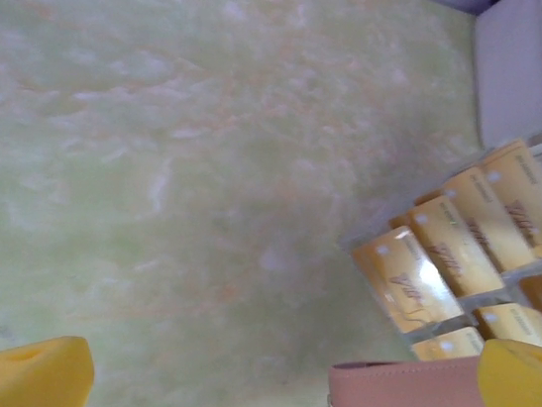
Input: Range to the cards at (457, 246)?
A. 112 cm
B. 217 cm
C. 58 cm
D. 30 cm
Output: D
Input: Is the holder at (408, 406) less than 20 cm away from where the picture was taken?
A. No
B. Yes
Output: B
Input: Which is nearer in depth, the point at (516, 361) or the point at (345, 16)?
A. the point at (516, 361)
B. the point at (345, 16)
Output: A
